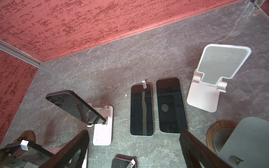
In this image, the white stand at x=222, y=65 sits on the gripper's right.
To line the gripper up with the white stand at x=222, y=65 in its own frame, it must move 28 mm up.
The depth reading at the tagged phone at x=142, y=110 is 290 mm.
